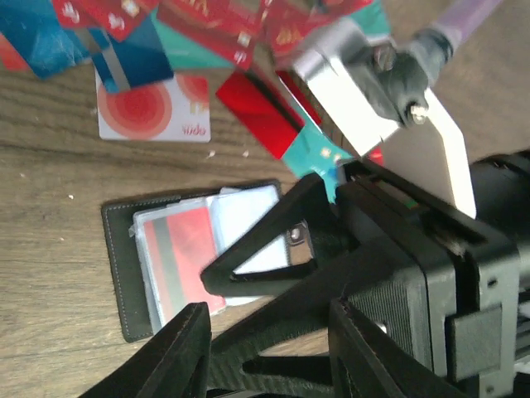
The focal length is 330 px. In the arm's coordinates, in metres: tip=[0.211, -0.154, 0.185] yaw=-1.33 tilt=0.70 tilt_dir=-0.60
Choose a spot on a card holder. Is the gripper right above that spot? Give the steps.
Card holder: at (117, 211)
Going straight down, the gripper lands at: (151, 252)
Gap right in the picture ≈ -0.020 m
Gap up in the picture ≈ 0.030 m
Picture right, in the arm's axes = (cos(yaw), sin(yaw)) = (cos(-1.33), sin(-1.33)) = (0.238, -0.971)
Picture up, in the arm's axes = (-sin(yaw), cos(yaw)) = (0.971, 0.238)
Move = gap right · picture right + gap up · picture up = -0.020 · (0.238, -0.971) + 0.030 · (0.971, 0.238) = (0.024, 0.027) m
Goal = tip + move = (0.211, -0.154) + (0.024, 0.027) = (0.235, -0.127) m
Distance to move = √(0.024² + 0.027²) = 0.036 m
Lined up (within 0.02 m)? 0.036 ≥ 0.02, so no
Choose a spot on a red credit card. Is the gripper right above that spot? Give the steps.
Red credit card: at (120, 16)
Going straight down, the gripper lands at: (151, 252)
Gap right in the picture ≈ -0.018 m
Gap up in the picture ≈ 0.174 m
Picture right, in the arm's axes = (cos(yaw), sin(yaw)) = (cos(-1.33), sin(-1.33)) = (0.238, -0.971)
Picture up, in the arm's axes = (-sin(yaw), cos(yaw)) = (0.971, 0.238)
Move = gap right · picture right + gap up · picture up = -0.018 · (0.238, -0.971) + 0.174 · (0.971, 0.238) = (0.165, 0.059) m
Goal = tip + move = (0.211, -0.154) + (0.165, 0.059) = (0.376, -0.095) m
Distance to move = √(0.165² + 0.059²) = 0.175 m
Lined up (within 0.02 m)? 0.175 ≥ 0.02, so no
